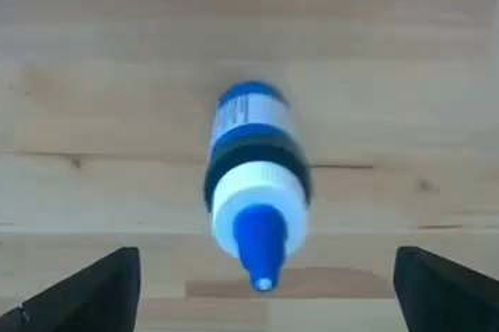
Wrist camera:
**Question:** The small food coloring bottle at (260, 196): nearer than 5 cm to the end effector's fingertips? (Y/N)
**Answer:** Y

